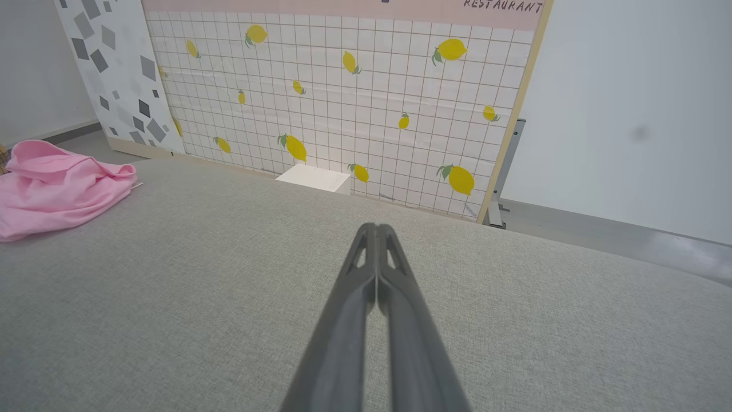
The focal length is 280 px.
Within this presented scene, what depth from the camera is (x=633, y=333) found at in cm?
26.2

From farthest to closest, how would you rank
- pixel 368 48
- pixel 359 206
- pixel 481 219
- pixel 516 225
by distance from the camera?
pixel 516 225 → pixel 481 219 → pixel 368 48 → pixel 359 206

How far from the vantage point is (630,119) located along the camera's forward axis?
79.6cm

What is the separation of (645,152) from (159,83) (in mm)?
1682

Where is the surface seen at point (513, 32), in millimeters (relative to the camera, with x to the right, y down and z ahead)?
(346, -407, 657)

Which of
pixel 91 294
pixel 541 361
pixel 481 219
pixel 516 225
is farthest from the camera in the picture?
pixel 516 225

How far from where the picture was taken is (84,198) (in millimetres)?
362

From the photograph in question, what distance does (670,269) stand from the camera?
36.0cm

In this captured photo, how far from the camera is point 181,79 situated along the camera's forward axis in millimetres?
1028

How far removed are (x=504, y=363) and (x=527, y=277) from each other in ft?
0.407

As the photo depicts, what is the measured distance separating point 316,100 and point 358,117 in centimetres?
14.8

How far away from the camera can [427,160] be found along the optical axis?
880 millimetres

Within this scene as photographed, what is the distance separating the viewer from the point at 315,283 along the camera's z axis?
11.50 inches

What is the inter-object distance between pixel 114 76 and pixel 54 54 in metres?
0.674

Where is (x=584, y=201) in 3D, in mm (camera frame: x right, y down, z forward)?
(740, -13, 950)

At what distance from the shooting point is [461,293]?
0.957 feet

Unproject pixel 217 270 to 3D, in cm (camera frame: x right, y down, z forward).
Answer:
(-15.9, 7.1, 30.0)

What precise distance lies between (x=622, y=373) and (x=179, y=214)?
51.2cm

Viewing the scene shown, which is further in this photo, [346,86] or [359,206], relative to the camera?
[346,86]

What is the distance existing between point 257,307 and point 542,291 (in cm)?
29.4

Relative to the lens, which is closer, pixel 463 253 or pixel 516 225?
pixel 463 253

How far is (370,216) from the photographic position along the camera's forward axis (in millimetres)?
410

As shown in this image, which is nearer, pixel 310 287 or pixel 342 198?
pixel 310 287
